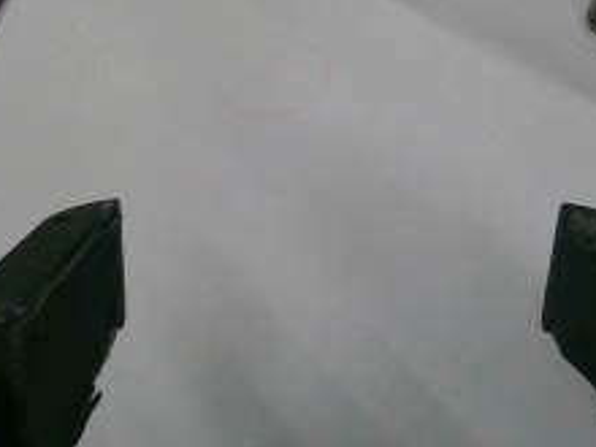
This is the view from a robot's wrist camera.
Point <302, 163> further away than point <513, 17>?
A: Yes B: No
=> B: No
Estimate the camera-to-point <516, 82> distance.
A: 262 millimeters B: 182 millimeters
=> B: 182 millimeters
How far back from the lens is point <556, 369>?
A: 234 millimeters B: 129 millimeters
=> B: 129 millimeters
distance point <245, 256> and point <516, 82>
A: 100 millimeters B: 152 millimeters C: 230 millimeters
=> A: 100 millimeters
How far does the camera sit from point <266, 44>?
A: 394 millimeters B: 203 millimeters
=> B: 203 millimeters
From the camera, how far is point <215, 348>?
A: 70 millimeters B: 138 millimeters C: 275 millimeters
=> B: 138 millimeters
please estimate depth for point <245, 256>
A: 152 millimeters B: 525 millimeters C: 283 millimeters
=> A: 152 millimeters
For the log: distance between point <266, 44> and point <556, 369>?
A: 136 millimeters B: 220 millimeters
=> A: 136 millimeters
